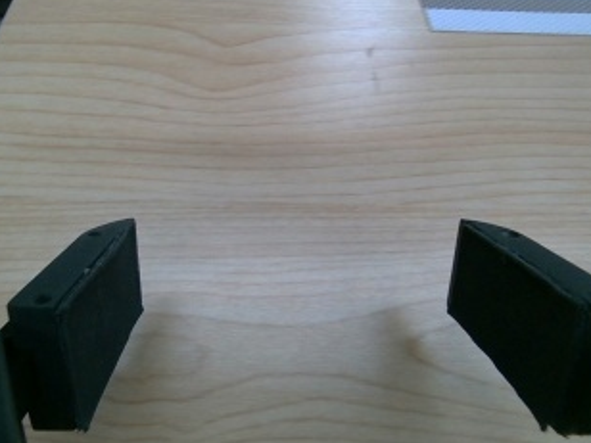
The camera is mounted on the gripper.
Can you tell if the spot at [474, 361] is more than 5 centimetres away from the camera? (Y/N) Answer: Y
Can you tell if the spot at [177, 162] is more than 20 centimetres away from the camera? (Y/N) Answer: N
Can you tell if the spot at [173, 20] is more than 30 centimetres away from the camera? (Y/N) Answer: N
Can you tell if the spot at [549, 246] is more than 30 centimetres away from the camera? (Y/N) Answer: N
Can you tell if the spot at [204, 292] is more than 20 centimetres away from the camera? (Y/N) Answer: N
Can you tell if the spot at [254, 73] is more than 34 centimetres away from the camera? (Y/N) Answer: N
